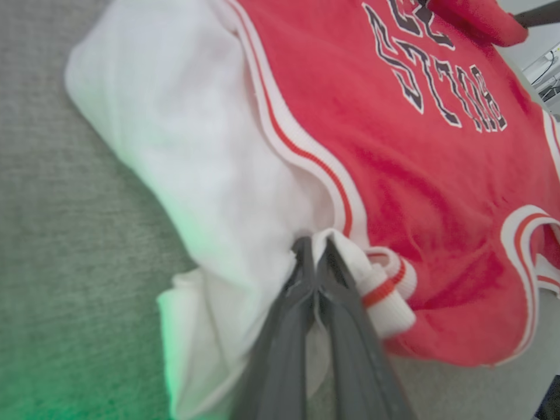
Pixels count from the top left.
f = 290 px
depth of the spot at <37, 348>: 6.9 cm.
the spot at <351, 16> depth (from camera): 16.2 cm.
depth reading for the spot at <367, 113>: 13.8 cm.
